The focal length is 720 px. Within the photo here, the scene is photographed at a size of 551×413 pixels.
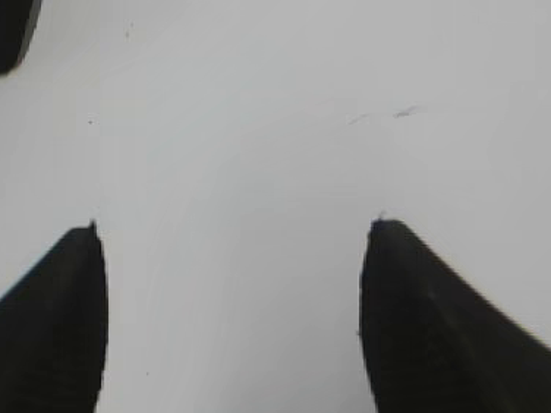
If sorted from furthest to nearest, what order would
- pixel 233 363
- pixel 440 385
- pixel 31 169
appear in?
pixel 31 169 → pixel 233 363 → pixel 440 385

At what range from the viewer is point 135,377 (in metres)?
0.327

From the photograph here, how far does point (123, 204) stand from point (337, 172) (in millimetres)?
111

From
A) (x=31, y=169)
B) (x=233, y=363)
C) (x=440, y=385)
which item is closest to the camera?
(x=440, y=385)

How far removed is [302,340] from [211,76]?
0.513 feet

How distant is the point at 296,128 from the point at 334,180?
0.037m

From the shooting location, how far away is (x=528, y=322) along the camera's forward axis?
0.341m

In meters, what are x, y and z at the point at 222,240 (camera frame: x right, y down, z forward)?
(-0.026, 0.017, 0.356)

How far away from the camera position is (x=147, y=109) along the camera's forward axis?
1.282ft

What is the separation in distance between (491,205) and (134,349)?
18.7 cm

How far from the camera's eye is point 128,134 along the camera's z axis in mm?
383

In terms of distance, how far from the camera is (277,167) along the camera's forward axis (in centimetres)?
37.5

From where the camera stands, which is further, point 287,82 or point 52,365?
point 287,82

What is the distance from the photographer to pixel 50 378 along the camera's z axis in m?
0.090

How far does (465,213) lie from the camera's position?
365mm

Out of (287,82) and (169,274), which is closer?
(169,274)

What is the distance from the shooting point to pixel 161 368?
328 mm

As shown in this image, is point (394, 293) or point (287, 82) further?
point (287, 82)

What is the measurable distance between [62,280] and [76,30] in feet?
1.149

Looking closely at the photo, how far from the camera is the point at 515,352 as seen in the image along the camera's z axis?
0.276ft

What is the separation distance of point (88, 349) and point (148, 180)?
267mm

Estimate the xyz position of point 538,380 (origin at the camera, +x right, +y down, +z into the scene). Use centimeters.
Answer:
(2.7, 1.8, 7.9)

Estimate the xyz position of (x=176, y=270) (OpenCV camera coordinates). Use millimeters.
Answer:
(-48, 30, 349)
